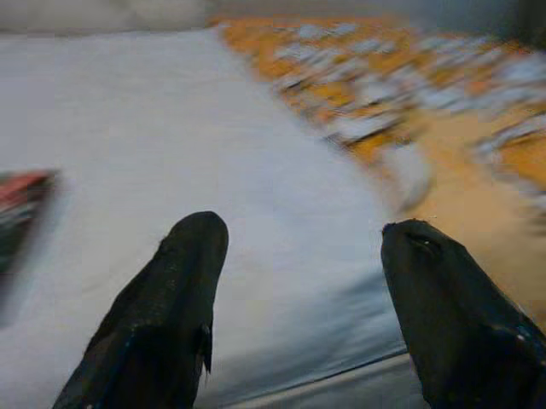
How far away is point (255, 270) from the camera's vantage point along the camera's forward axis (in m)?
0.34

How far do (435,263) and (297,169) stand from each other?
0.41 metres

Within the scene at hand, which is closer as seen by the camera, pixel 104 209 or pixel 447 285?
pixel 447 285

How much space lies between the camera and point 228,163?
1.621 ft

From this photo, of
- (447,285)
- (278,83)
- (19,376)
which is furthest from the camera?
(278,83)

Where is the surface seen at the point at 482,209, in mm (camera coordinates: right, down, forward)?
(250, 4, 414)

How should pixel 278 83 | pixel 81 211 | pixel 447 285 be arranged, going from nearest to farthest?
pixel 447 285 → pixel 81 211 → pixel 278 83

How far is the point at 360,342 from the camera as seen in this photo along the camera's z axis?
1.152 feet

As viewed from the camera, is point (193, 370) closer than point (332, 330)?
Yes

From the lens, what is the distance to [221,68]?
84.7 centimetres

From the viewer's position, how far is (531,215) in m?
0.42

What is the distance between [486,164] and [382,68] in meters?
0.50

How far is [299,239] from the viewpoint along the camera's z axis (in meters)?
0.38

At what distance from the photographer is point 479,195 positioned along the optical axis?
0.43 m

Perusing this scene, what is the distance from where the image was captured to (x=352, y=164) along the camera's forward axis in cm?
49.1

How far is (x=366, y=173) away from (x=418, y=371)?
0.42m

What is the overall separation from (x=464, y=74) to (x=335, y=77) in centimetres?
35.0

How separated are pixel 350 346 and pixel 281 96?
492mm

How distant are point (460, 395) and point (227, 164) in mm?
449

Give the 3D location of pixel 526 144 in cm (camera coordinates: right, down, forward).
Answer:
(38.9, -9.5, 53.0)

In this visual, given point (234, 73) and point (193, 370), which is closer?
point (193, 370)

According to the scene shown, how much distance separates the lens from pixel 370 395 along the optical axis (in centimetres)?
39.7

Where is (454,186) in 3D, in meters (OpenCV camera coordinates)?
(0.231, -0.025, 0.444)
